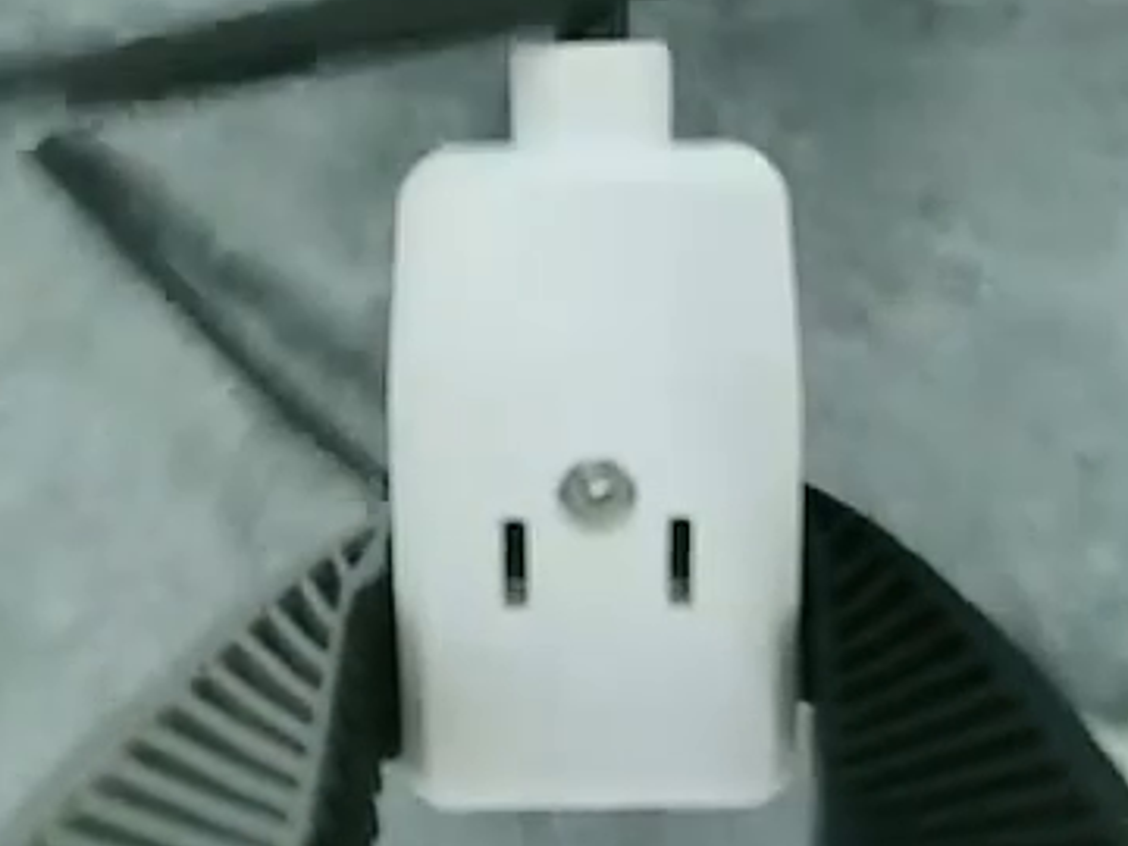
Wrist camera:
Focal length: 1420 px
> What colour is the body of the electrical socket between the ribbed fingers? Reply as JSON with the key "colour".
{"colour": "white"}
> Does the held socket at pixel (593, 365) measure less than 1 cm from side to side? True or false?
False.
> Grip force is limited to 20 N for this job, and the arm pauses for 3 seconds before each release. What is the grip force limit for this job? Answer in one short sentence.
The grip force limit is 20 N.
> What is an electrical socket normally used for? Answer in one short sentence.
It is used to supply power to a device that is plugged into it.
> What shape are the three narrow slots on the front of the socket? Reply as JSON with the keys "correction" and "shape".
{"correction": "There are two narrow slots, not three.", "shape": "rectangular"}
